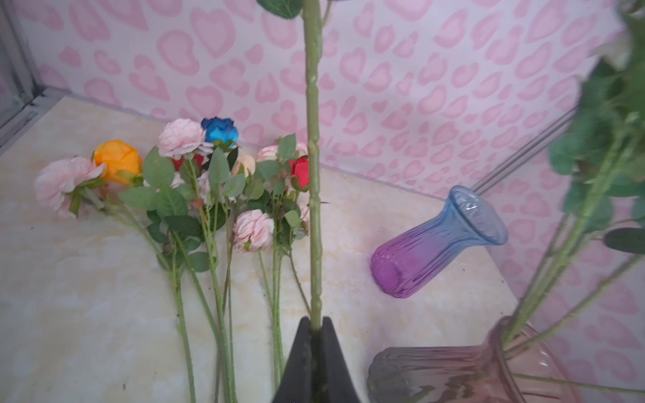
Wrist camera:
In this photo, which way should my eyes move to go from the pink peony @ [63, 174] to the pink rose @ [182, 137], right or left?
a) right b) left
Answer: a
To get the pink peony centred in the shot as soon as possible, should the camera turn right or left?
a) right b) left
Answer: b
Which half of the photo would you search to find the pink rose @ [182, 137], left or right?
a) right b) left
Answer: b
